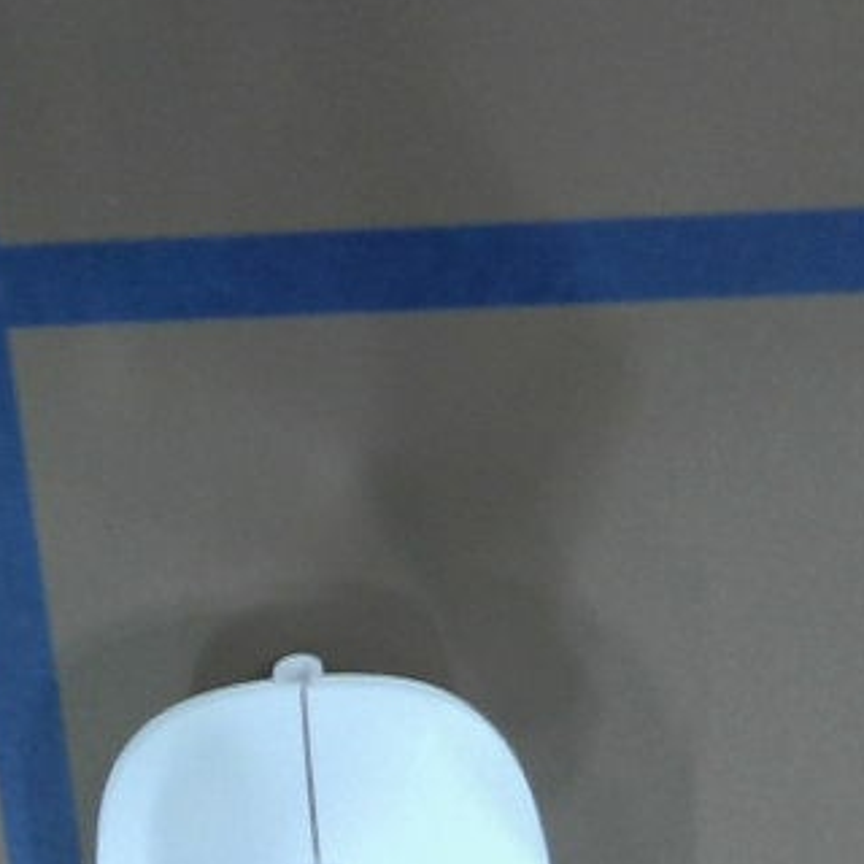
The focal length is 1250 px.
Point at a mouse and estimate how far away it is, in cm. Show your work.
Position in the image: (322, 846)
Edge pixels: (98, 834), (541, 834)
Size in the image = 541 − 98 = 443 px
Actual size ≈ 5.3 cm
Distance = focal length × actual size / size in the image = 1250 × 5.3 / 443 = 15.0 cm
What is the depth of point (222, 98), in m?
0.13
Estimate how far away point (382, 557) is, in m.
0.15
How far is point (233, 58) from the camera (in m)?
0.13
